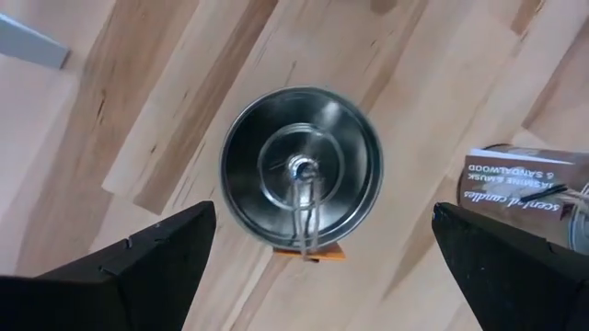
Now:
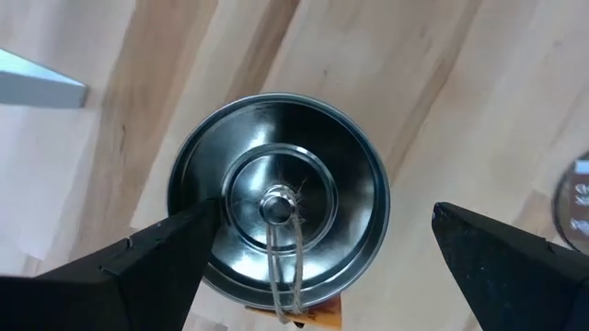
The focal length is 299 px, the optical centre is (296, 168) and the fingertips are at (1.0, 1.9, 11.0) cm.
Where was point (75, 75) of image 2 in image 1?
[59, 39]
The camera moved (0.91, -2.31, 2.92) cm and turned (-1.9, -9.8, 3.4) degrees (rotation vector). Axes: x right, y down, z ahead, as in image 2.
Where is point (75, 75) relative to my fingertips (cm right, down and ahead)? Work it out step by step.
Match in image 1: (59, 39)
Lens distortion: small
With the camera's turn undone = (59, 39) rotated by (1.9, 9.8, -3.4) degrees = (124, 54)
Disparity in x = 124 − 75 = 49 px
Pixels from centre = 124 − 296 = -172 px
Depth = (focal length × move right − pixels from centre × move ahead) / disparity = (299 × 0.91 − (-172) × 2.92) / 49 = (272.09 − (-502.24)) / 49 = 774.33 / 49 = 15.8 cm
Right of the camera = (x − centre x) × depth / focal length = (75 − 296) × 15.8 / 299 = -11.7 cm
Down from the camera = (y − centre y) × depth / focal length = (75 − 168) × 15.8 / 299 = -4.9 cm
Offset = (right, down, depth) − fingertips = (-11.7, -4.9, 15.8) − (1.0, 1.9, 11.0) = (-12.7, -6.8, 4.8) cm
If I closed now, would that point be between the fingertips? no
